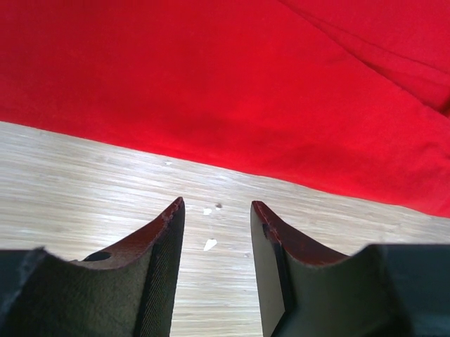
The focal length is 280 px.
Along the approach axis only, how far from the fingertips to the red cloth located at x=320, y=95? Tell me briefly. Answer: 3.7 inches forward.
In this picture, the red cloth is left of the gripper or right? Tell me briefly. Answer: Should be right.
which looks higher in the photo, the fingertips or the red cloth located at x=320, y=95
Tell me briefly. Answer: The red cloth located at x=320, y=95 is higher in the photo.
